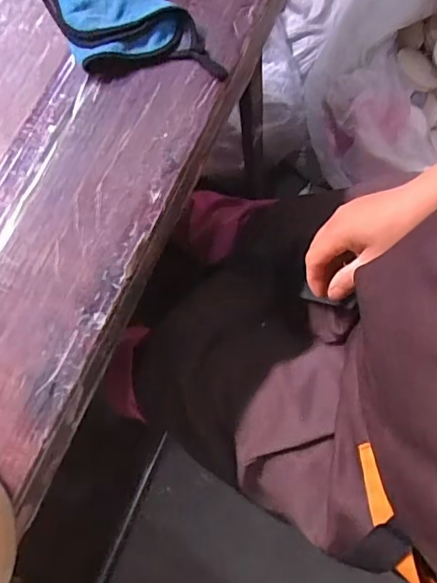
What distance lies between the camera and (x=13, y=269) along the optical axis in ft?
1.541

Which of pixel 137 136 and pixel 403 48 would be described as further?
pixel 403 48

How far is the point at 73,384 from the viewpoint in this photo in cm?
45.0

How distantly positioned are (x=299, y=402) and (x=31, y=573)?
27.43 inches

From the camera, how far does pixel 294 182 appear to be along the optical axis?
1.118 m

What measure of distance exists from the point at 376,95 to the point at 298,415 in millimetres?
443

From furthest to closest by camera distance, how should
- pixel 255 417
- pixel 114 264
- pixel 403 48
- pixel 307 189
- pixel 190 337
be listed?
pixel 307 189 → pixel 403 48 → pixel 190 337 → pixel 255 417 → pixel 114 264

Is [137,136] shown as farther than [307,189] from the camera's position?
No

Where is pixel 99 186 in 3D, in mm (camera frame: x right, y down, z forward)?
(-111, -99, 478)

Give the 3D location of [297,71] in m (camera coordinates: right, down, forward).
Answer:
(0.140, -0.389, 0.863)

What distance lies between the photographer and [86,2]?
490 millimetres

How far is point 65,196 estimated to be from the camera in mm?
478

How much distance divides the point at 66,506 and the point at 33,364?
2.123ft

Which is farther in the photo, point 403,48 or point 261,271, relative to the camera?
point 403,48

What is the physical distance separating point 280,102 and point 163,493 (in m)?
0.766

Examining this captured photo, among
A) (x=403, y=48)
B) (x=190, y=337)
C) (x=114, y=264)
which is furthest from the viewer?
(x=403, y=48)

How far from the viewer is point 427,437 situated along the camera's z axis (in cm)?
28.3

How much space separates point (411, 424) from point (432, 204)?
0.191 m

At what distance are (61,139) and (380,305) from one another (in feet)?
1.134

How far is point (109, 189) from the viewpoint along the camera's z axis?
0.476m

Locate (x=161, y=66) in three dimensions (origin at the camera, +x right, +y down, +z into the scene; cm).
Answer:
(-5.7, -22.6, 49.4)

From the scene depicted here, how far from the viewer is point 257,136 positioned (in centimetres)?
69.7

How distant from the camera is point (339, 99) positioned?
0.711 meters
